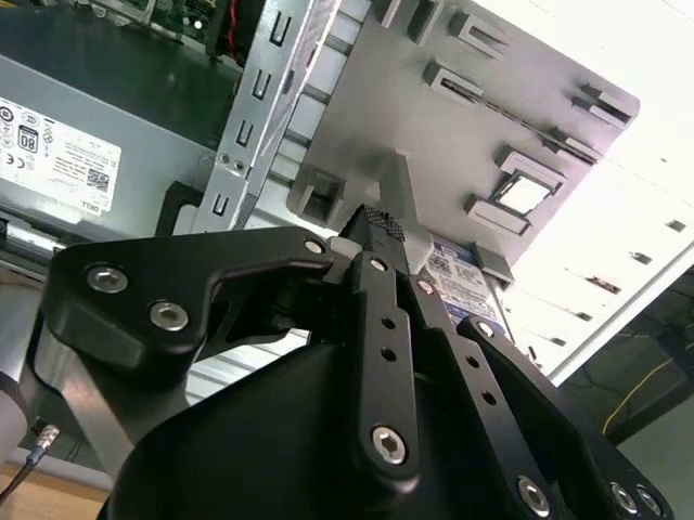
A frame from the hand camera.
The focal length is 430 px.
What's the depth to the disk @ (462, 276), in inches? 13.5 inches
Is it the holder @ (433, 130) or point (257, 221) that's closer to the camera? the holder @ (433, 130)
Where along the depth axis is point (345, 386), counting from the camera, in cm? 7.9 centimeters
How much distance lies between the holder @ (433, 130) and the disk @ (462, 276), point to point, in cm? 11.9 centimeters
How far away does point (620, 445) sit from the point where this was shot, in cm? 179.9 centimeters
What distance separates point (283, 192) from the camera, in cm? 38.3 centimeters
